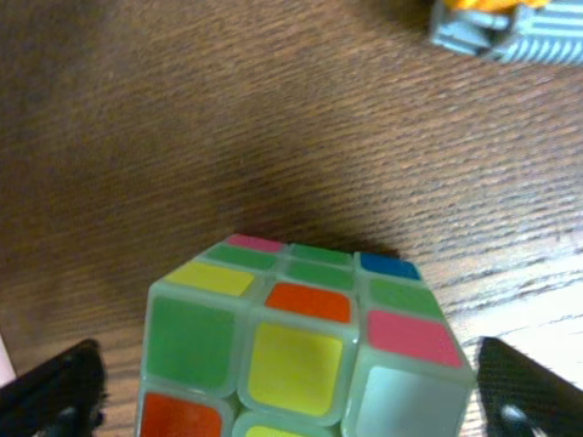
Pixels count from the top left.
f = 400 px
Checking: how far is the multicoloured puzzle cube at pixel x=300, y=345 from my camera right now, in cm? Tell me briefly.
6.6 cm, roughly.

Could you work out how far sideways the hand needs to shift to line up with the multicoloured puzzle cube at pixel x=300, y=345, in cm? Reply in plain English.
For the multicoloured puzzle cube at pixel x=300, y=345: 0.4 cm to the right.

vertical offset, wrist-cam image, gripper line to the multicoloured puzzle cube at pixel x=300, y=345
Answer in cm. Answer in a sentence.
Offset is 2.4 cm up.

